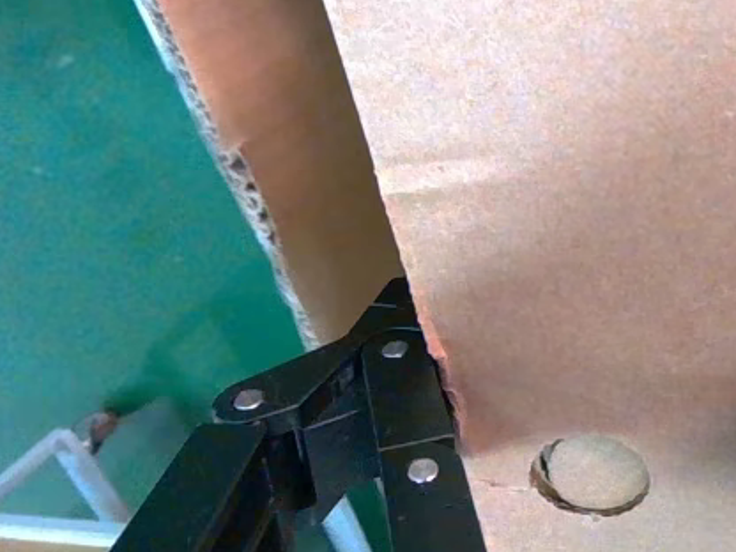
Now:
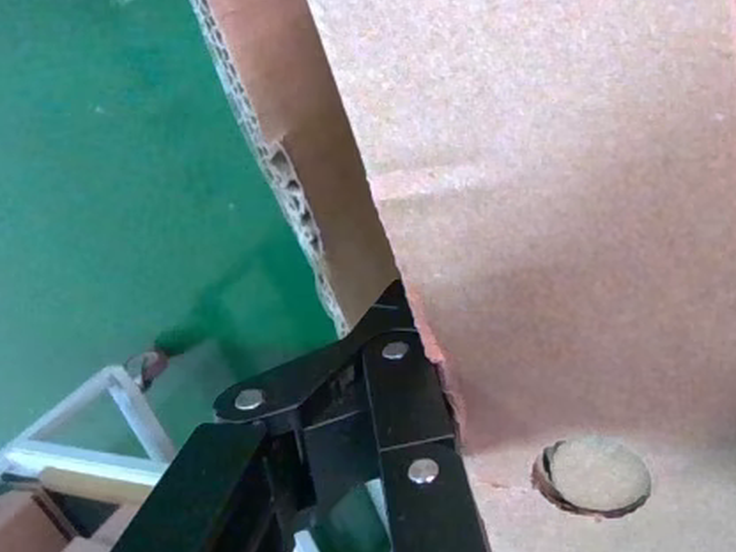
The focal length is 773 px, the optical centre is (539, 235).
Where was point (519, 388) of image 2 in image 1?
moved
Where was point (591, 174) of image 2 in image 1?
moved
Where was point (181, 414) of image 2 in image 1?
[135, 476]
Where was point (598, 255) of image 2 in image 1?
moved
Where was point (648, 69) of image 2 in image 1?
moved
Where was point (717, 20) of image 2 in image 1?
moved
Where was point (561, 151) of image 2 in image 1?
moved
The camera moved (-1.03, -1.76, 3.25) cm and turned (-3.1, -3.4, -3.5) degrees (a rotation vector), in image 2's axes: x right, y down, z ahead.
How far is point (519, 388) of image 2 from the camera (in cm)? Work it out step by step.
Same point in image 1: it moved, so can't triangulate
Depth ≈ 13.1 cm
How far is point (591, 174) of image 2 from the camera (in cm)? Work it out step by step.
Same point in image 1: it moved, so can't triangulate
Depth ≈ 11.1 cm
